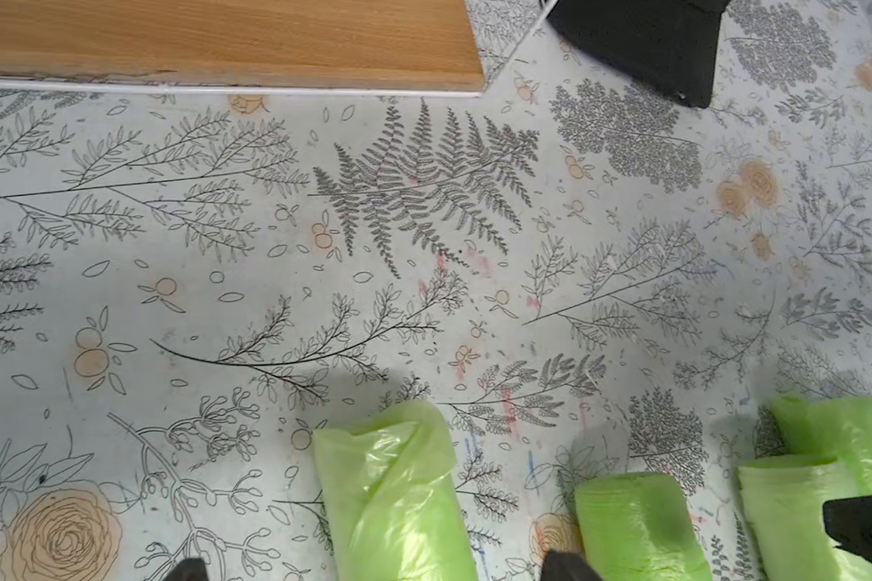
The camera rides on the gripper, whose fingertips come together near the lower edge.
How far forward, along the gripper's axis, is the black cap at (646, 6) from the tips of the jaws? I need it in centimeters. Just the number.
34.5

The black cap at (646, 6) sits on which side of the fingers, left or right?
right

